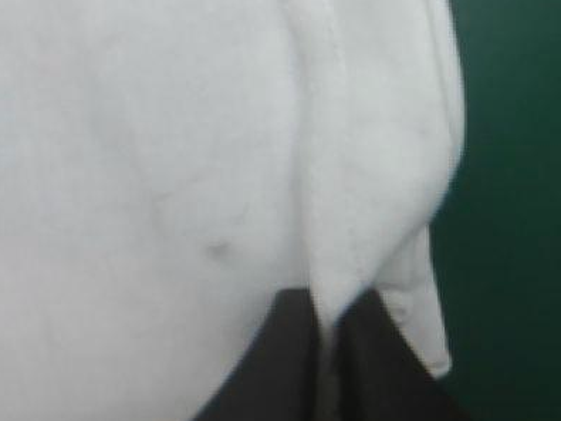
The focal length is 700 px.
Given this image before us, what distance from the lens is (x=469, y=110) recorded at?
113 millimetres

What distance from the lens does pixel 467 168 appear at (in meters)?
0.117

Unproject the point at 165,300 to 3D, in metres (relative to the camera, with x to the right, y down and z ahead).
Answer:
(-0.019, 0.015, 0.121)

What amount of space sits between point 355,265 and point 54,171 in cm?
5.0

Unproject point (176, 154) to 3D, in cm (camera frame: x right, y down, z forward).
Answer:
(-1.7, -0.9, 11.4)

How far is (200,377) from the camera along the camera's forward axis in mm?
126

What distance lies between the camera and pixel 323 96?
0.112m

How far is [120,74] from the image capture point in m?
0.110

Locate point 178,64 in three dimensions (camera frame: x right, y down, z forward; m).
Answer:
(-0.016, -0.023, 0.110)

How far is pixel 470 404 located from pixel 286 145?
6.1 centimetres

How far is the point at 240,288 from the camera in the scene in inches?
4.76

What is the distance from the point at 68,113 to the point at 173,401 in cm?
5.3

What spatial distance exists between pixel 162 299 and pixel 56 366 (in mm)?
21

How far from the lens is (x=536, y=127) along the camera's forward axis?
0.115m

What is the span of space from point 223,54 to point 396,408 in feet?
0.193

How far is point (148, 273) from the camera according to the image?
120mm

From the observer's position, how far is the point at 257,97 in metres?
0.112

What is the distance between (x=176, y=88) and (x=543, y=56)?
0.194 feet
